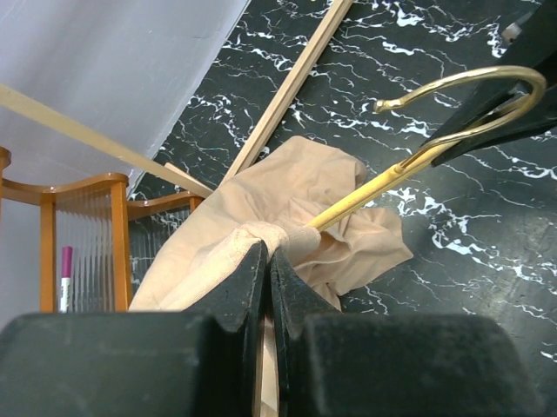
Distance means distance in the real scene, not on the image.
Measured point to point, the spot at 134,241 and the spot at 416,124 are 20.3 inches apart.
The spot at 136,279 and the spot at 244,142 sit about 12.2 inches from each other.
The depth of the spot at 134,241 is 24.5 inches.
From the lens, the spot at 28,23 is about 16.3 inches away.
The z-distance from the camera to the spot at 244,142 is 23.3 inches.
distance from the spot at 33,128 to the spot at 28,23 is roughly 5.3 inches
The spot at 136,279 sits 23.8 inches from the camera.
From where the picture was taken, the spot at 527,276 is about 16.9 inches away.
